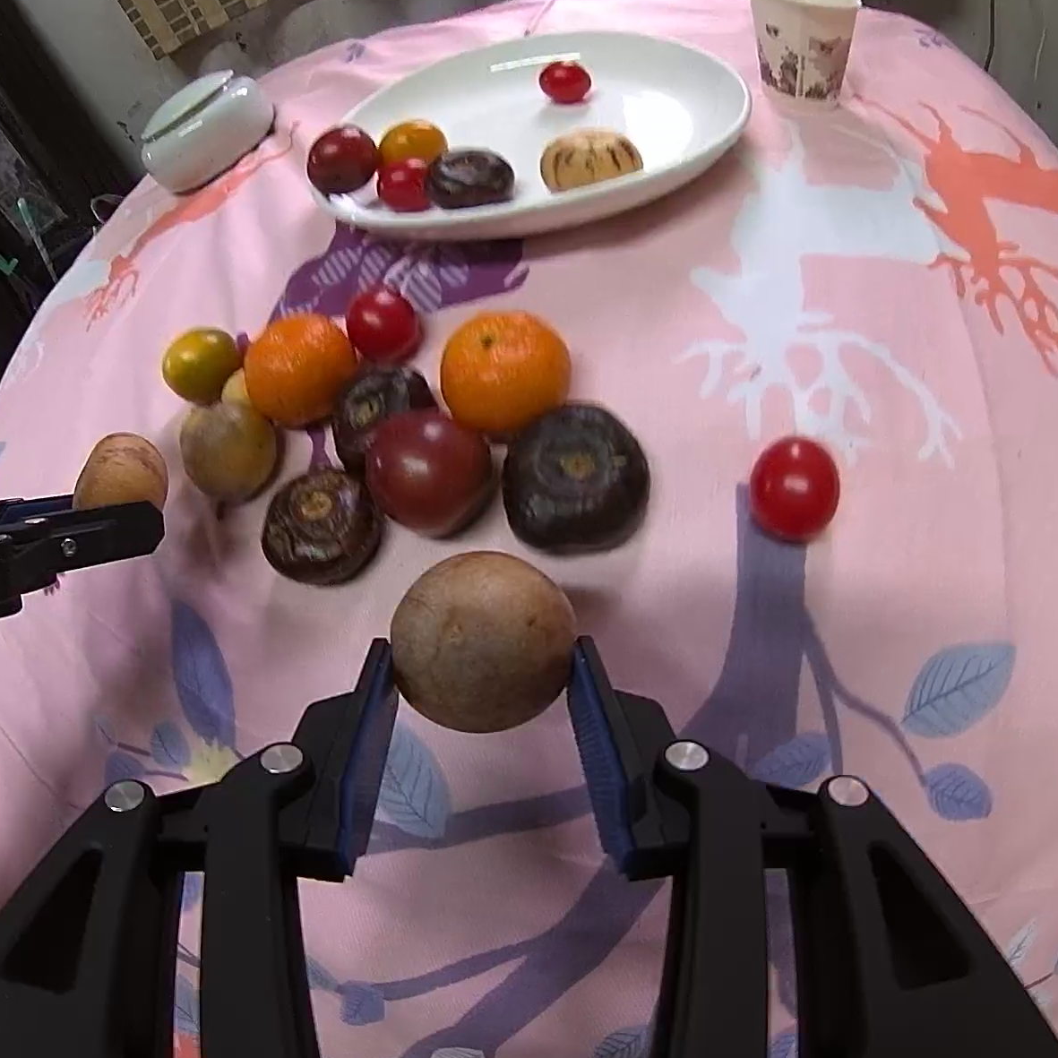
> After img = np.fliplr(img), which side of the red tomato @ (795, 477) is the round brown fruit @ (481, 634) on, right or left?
Right
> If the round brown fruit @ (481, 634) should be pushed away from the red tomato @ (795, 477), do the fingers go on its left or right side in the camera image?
Right
